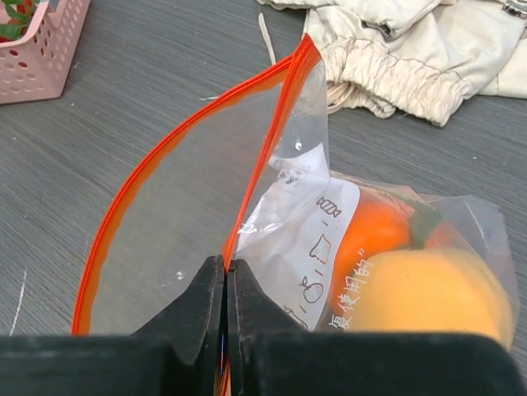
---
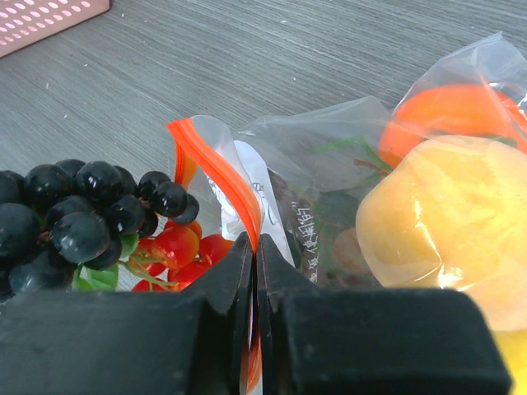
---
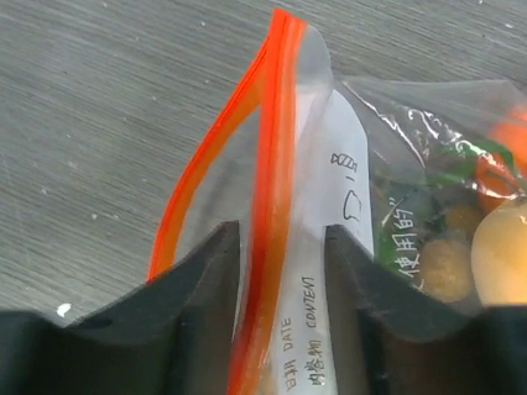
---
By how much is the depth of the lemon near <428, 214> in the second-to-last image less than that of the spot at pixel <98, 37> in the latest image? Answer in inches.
6.3 inches
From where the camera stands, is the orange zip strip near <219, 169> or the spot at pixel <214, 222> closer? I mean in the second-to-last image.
The orange zip strip near <219, 169>
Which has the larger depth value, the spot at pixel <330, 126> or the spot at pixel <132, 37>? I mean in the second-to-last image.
The spot at pixel <132, 37>
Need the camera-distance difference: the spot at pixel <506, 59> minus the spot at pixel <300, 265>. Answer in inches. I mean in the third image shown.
4.4 inches
